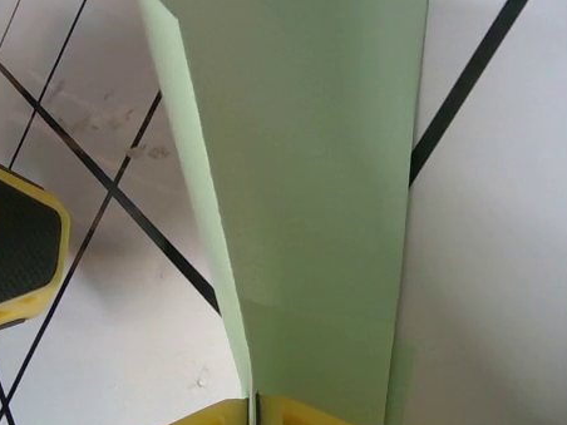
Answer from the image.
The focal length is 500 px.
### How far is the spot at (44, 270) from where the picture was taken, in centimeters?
roughly 9.7 cm

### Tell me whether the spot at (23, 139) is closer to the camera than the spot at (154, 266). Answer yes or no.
no

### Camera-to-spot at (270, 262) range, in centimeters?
roughly 11.5 cm

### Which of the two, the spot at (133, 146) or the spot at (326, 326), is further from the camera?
the spot at (133, 146)

